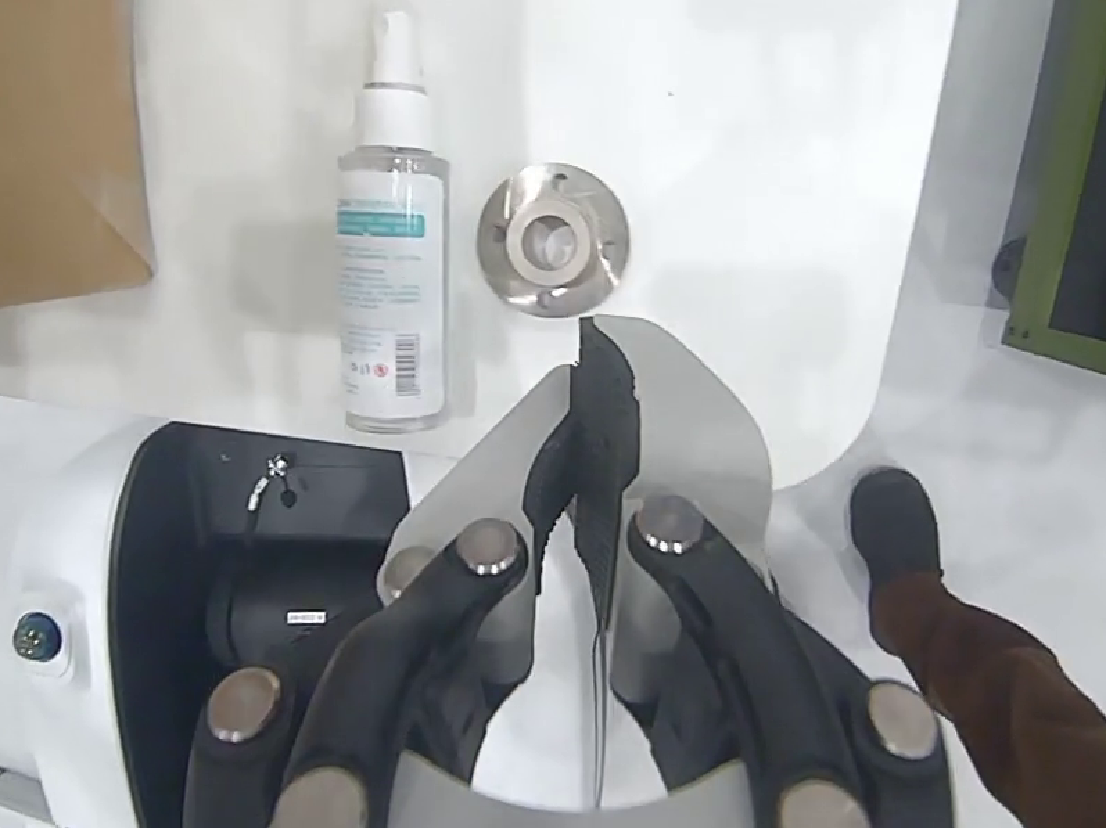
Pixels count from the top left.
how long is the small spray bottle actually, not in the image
Maybe 145 mm.

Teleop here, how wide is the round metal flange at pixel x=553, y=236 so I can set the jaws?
It's about 56 mm across.

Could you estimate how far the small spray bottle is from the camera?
The small spray bottle sits about 213 mm away.

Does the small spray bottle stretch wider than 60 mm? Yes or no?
no

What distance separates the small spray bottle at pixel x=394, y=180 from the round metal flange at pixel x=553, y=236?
My estimate is 58 mm.

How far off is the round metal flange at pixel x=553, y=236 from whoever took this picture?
Its depth is about 240 mm.

